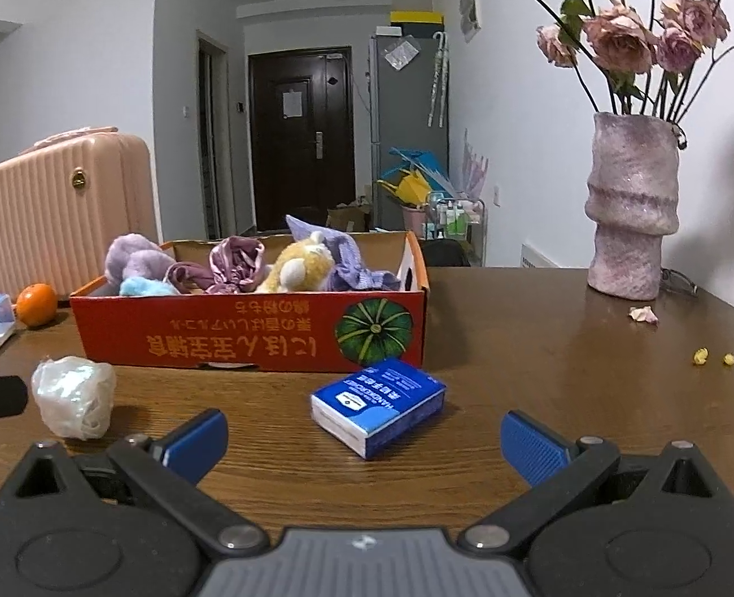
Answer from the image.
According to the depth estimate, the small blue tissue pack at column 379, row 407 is 0.24 m from the camera.
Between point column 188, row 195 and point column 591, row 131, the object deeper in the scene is point column 188, row 195.
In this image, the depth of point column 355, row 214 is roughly 4.23 m.
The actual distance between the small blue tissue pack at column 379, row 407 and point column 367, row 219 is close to 4.09 m.
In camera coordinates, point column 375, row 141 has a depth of 2.85 m.
